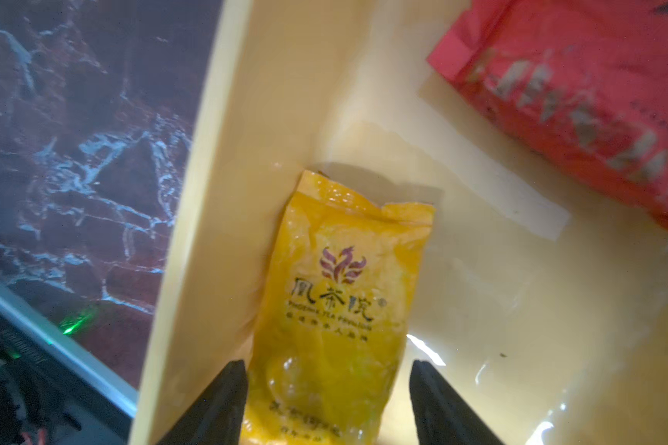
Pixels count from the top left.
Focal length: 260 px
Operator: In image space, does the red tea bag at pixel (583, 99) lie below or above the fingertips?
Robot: above
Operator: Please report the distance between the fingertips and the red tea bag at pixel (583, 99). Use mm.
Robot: 110
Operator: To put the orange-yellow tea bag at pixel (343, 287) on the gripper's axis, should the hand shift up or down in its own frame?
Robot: up
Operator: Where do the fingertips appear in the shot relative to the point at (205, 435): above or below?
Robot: above
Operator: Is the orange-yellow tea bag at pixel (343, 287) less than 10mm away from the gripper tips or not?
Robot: no
